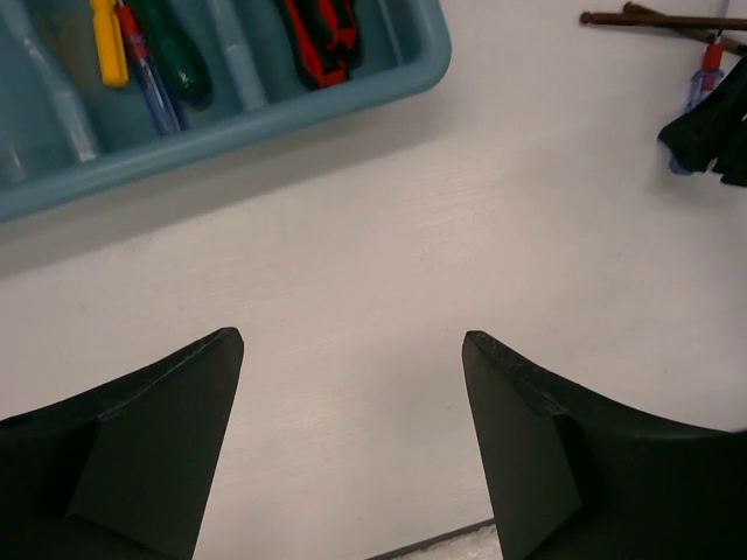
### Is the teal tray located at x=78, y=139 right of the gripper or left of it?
left

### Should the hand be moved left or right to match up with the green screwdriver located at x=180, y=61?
left

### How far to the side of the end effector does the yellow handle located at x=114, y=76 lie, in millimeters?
left 178 millimeters

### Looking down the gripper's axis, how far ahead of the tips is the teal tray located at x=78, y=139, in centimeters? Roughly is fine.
19 centimeters

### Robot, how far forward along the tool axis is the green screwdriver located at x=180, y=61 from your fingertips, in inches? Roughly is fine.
10 inches

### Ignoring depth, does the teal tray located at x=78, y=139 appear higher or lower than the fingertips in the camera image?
higher

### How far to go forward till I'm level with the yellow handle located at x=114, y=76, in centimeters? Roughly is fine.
24 centimeters

